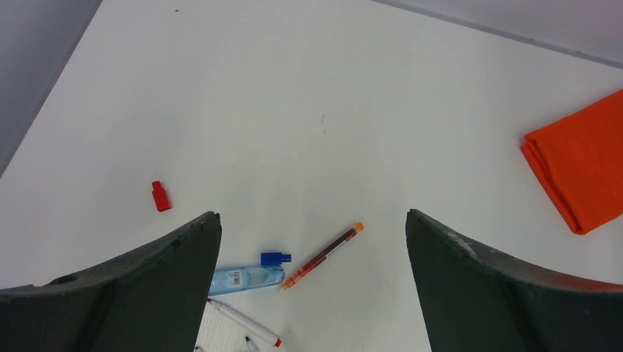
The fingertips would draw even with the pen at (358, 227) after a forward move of 11 centimetres.
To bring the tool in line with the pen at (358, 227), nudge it right.
